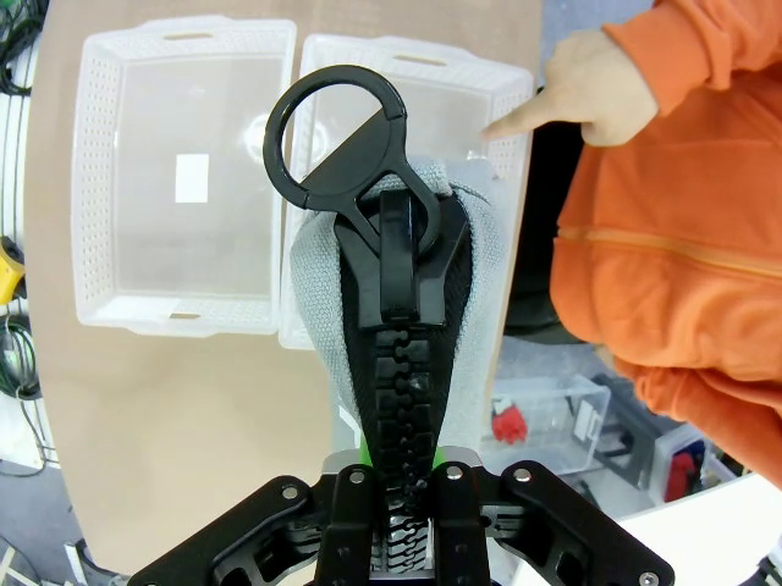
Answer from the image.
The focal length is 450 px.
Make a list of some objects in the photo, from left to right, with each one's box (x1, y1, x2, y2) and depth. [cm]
- white plastic basket: [71, 16, 296, 337], 42.6 cm
- white plastic basket: [279, 35, 533, 349], 43.6 cm
- clear plastic bin: [480, 375, 611, 474], 166.6 cm
- red cloth: [491, 407, 528, 443], 160.7 cm
- clear plastic bin: [648, 424, 706, 505], 122.7 cm
- red cloth: [665, 453, 695, 503], 117.6 cm
- clear plastic bin: [700, 444, 738, 490], 117.7 cm

